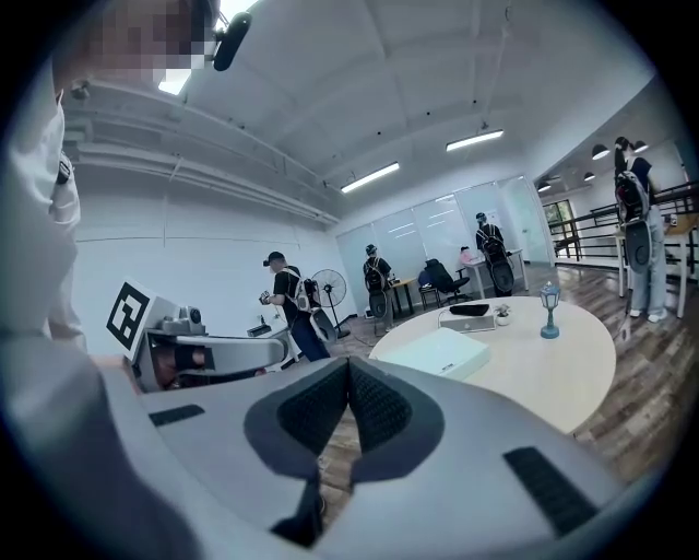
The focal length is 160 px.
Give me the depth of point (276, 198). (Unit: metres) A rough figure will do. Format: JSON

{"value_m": 2.46}

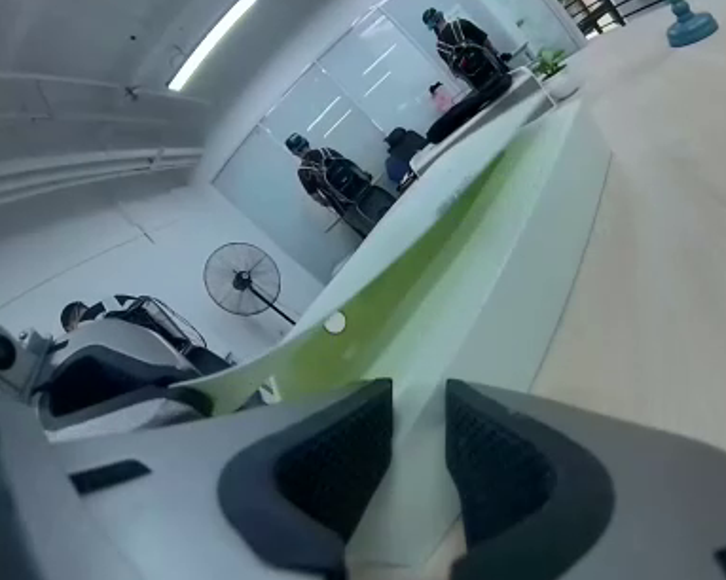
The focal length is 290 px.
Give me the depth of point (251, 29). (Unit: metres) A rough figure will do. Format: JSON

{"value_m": 2.75}

